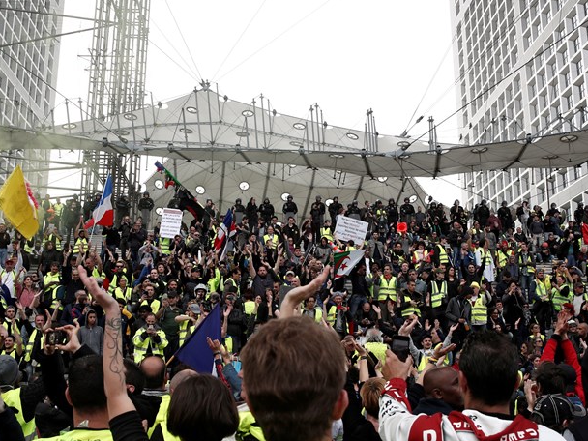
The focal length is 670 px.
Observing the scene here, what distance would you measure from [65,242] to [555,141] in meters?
18.0

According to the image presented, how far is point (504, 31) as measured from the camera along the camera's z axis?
6886 cm

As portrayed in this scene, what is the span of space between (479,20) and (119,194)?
6002 cm

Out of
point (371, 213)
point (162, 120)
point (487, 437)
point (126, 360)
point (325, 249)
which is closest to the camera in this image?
point (487, 437)

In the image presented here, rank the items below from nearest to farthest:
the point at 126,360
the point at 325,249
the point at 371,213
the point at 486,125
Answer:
the point at 126,360, the point at 325,249, the point at 371,213, the point at 486,125

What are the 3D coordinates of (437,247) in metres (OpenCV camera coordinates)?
(3.94, 0.74, 18.49)

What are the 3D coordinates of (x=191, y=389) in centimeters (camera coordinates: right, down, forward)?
(-39, 64, 249)

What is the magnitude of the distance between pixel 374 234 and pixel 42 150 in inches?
635

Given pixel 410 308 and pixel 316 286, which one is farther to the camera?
pixel 410 308

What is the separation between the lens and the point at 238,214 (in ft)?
77.1

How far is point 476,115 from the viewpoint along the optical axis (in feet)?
257

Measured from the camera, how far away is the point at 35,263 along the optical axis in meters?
19.7

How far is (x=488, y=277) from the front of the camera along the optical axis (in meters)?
18.3

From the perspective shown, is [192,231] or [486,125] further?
[486,125]

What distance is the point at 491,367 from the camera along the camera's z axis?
2695mm

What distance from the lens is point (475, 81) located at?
78.5m

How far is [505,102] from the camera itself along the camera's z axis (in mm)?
69817

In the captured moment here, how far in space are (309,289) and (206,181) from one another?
1291 inches

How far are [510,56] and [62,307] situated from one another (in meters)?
62.3

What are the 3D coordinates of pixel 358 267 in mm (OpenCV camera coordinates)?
(1581, 1162, 16486)

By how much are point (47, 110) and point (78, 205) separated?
5035 cm

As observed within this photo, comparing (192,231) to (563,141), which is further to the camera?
(563,141)

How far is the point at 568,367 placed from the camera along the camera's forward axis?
486 cm
